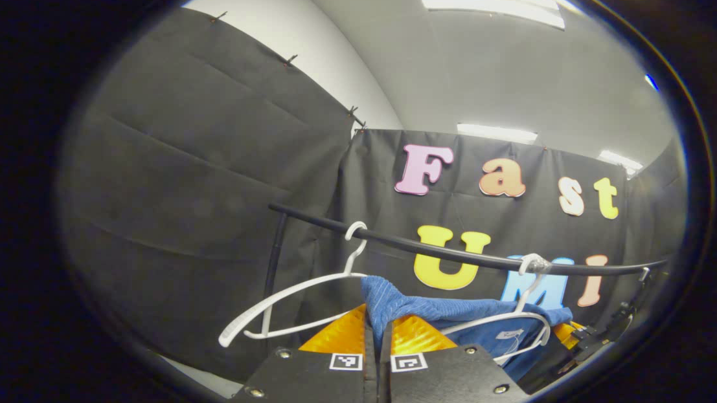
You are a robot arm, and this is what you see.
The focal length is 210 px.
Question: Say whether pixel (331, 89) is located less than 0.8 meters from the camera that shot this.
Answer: no

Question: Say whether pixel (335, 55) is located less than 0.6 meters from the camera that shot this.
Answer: no

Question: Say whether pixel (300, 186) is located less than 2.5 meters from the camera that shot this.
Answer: yes

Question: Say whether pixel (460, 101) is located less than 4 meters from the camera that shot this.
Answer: yes

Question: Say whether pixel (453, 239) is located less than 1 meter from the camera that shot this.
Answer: yes

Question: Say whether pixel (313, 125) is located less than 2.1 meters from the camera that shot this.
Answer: yes

